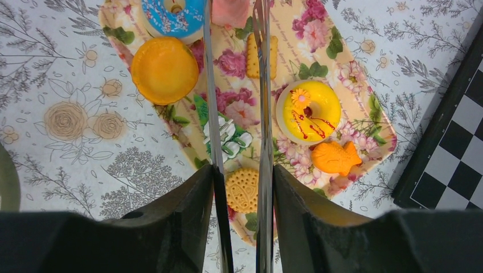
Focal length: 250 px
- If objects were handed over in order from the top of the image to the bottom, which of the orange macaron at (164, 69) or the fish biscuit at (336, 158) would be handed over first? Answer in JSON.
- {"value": "the orange macaron"}
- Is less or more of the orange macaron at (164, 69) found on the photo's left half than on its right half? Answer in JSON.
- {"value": "more"}
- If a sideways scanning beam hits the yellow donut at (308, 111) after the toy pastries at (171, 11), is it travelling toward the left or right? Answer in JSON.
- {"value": "right"}
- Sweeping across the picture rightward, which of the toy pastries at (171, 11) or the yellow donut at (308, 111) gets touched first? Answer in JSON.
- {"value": "the toy pastries"}
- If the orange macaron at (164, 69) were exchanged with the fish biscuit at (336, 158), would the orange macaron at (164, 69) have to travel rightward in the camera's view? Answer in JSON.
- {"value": "yes"}
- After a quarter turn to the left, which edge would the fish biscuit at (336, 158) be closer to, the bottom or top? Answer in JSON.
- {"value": "top"}
